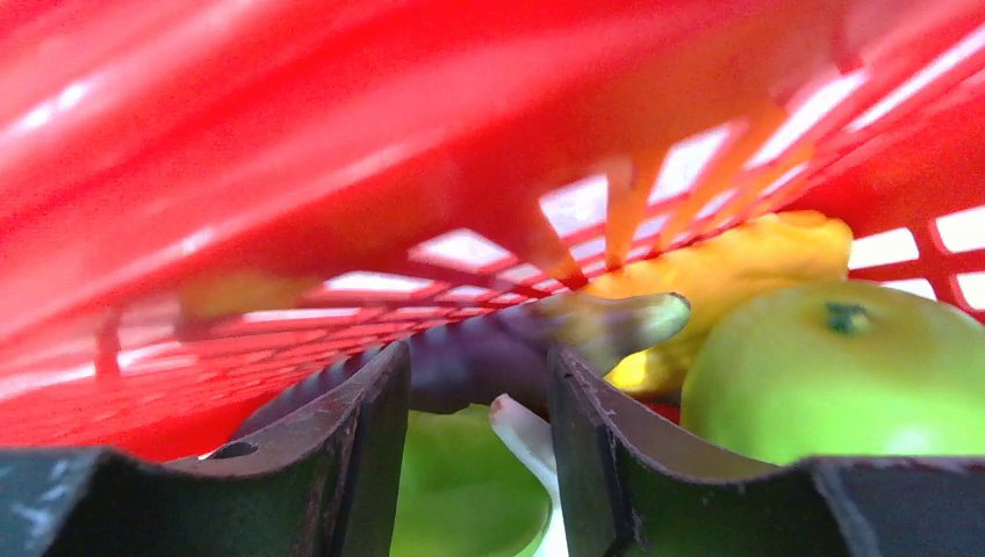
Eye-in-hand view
Measured sideways from the fingers, the position of the green apple seen at [835, 370] is 7 centimeters right.
The green apple seen at [835, 370] has a depth from the camera of 10 centimeters.
